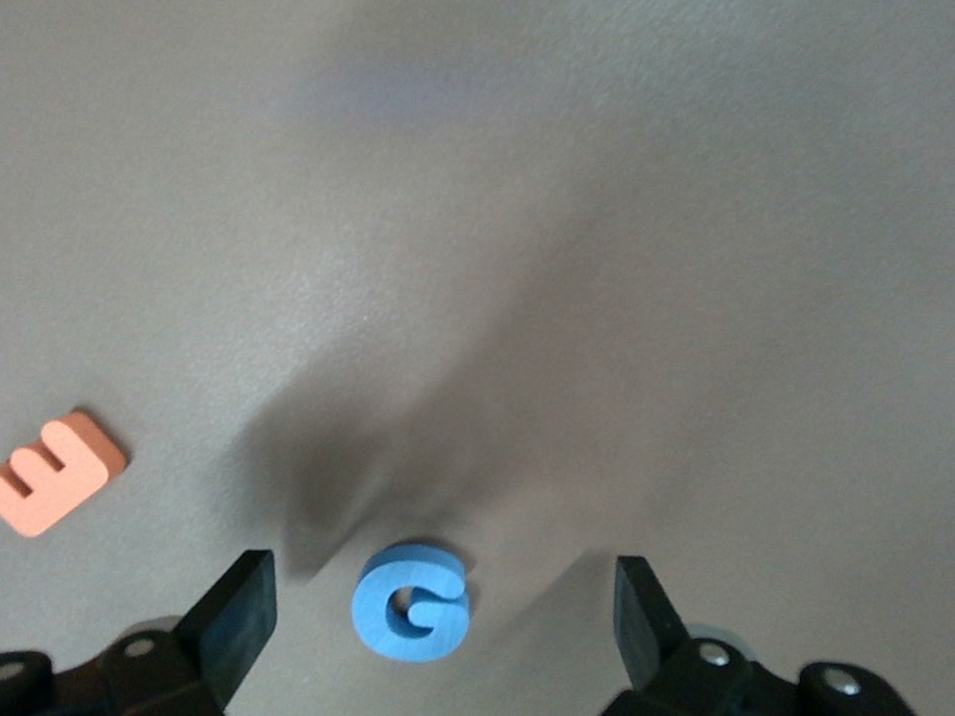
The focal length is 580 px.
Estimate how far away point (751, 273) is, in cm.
14.0
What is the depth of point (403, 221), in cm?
13.7
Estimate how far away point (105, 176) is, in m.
0.13
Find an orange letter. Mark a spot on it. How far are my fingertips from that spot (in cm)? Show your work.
Where the fingertips would meet: at (445, 582), depth ≈ 16.4 cm
Orange letter: at (55, 472), depth ≈ 14.4 cm
Forward = object depth - fingertip depth = 14.4 - 16.4 = -2.0 cm
Right of the fingertips ≈ -9.7 cm
Down from the fingertips ≈ -3.5 cm
Distance = sqrt(forward^2 + right^2 + down^2) = sqrt((-2.0)^2 + (-9.7)^2 + (-3.5)^2) = 10.5 cm
